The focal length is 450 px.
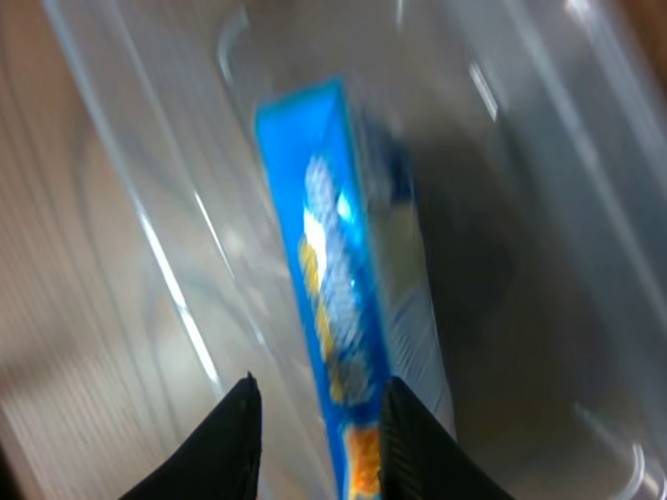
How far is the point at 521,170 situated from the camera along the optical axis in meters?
0.202

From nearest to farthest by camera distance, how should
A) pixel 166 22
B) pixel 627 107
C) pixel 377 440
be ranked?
pixel 377 440
pixel 627 107
pixel 166 22

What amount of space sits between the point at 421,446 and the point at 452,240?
15.4 cm

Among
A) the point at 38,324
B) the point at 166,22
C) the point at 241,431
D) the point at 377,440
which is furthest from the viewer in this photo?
the point at 38,324

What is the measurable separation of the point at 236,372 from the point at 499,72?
194 millimetres

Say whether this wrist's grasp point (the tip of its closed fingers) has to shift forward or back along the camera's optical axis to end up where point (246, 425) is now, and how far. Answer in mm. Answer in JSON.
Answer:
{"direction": "back", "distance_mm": 19}

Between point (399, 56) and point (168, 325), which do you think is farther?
point (168, 325)

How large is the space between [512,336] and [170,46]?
0.222 meters

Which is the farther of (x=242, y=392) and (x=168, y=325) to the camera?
(x=168, y=325)

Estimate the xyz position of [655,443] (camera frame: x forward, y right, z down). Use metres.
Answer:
(0.201, 0.142, 0.085)

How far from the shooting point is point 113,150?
24.1 cm

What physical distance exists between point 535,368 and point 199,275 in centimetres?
17.1

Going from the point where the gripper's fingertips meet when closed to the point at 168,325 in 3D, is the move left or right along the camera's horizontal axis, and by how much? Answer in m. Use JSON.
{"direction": "left", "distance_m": 0.087}

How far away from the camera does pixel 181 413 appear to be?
9.74 inches

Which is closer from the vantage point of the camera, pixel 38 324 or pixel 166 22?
pixel 166 22

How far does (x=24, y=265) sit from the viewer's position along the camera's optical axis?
0.852ft

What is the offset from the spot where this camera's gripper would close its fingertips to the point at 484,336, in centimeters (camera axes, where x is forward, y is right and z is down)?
(11.7, 7.3, 0.6)

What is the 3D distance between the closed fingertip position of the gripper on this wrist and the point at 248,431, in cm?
2.1

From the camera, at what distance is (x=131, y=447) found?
0.839 feet

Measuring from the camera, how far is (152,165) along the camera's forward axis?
0.238 m

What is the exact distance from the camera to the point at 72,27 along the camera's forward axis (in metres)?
0.240

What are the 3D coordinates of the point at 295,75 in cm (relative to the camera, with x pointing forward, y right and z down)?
(21.8, -1.9, -8.5)

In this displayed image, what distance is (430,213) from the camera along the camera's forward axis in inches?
8.32

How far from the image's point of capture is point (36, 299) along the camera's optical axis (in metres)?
0.260

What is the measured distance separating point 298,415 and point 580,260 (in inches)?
6.08

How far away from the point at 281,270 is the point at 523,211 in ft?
0.384

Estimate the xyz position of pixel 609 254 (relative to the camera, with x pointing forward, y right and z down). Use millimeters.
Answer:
(198, 120, 2)
